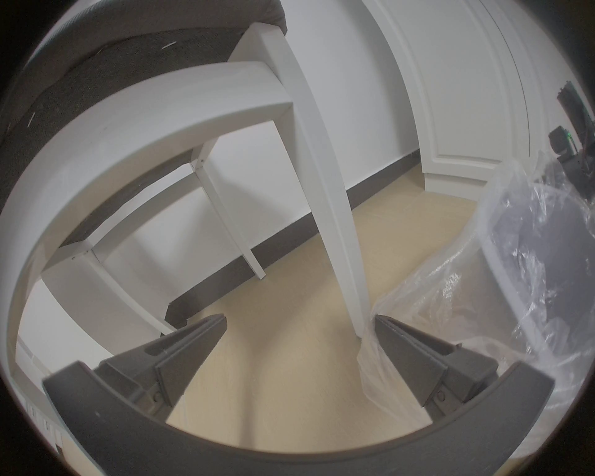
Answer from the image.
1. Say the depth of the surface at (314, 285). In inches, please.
16.5 inches
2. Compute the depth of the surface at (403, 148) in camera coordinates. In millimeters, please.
721 millimeters
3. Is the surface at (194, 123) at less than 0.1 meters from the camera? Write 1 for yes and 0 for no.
1
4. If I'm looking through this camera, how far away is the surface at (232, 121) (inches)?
2.7 inches
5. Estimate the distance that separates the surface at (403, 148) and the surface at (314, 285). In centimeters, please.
88.7 centimeters
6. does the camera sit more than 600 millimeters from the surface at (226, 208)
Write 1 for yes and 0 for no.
0
